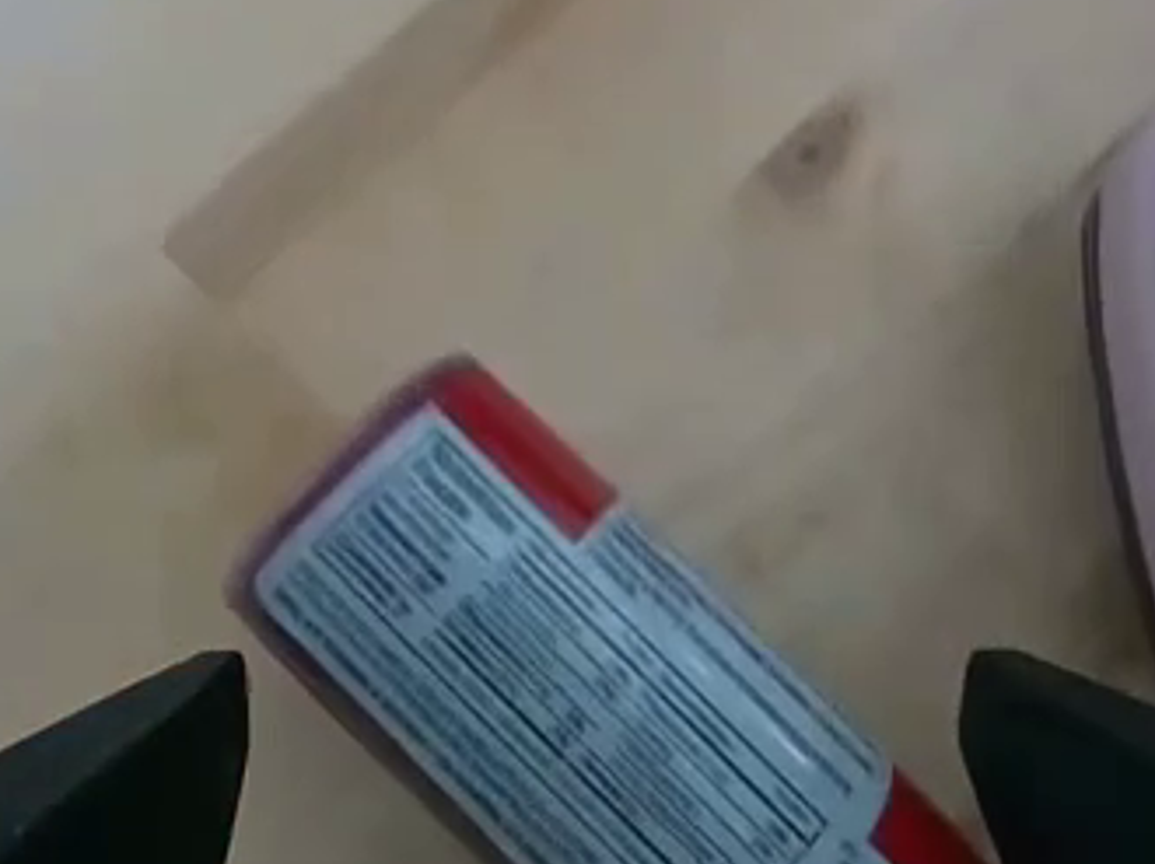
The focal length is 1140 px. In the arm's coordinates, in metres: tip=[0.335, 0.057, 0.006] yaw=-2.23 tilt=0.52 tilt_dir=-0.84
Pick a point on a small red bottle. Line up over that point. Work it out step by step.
Small red bottle: pixel (628, 771)
Where the gripper would land: (615, 690)
Offset right in the image ≈ -0.001 m
Offset up in the image ≈ -0.007 m
Image right, in the arm's axes = (cos(yaw), sin(yaw)) = (cos(-2.23), sin(-2.23)) = (-0.612, -0.790)
Image up, in the arm's axes = (-sin(yaw), cos(yaw)) = (0.790, -0.612)
Move = offset right × image right + offset up × image up = -0.001 × (-0.612, -0.790) + (-0.007) × (0.790, -0.612) = (-0.005, 0.005) m
Target = tip + move = (0.335, 0.057) + (-0.005, 0.005) = (0.330, 0.062) m
Length of the move = √((-0.005)² + 0.005²) = 0.007 m
Lined up already (within 0.02 m)? 0.007 < 0.02, so yes
